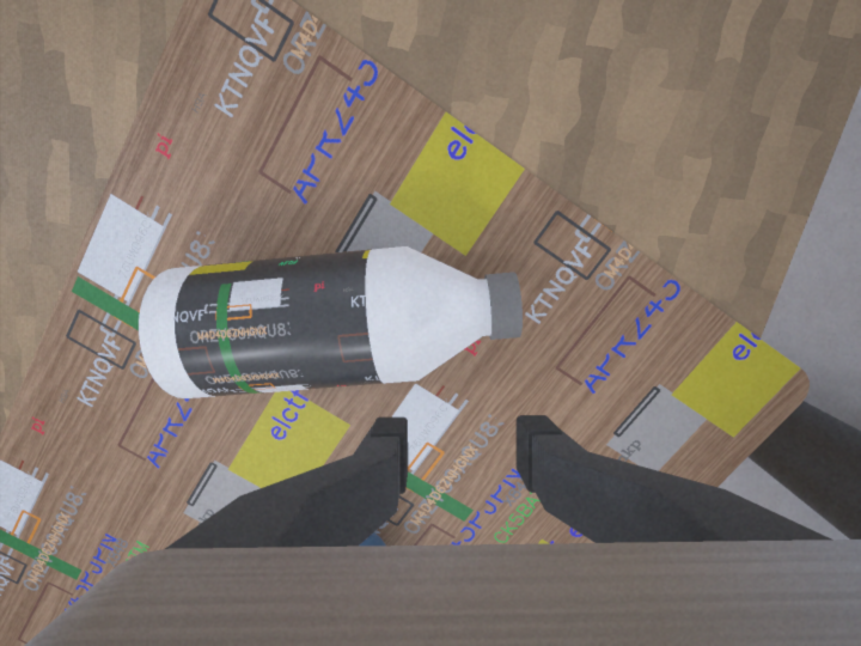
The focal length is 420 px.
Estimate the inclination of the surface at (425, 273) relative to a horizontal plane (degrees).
About 58°
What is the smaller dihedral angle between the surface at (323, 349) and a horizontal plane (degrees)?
About 9°
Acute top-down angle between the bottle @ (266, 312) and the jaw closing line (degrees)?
About 5°
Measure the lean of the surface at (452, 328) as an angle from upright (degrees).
About 59°
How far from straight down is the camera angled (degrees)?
About 15°
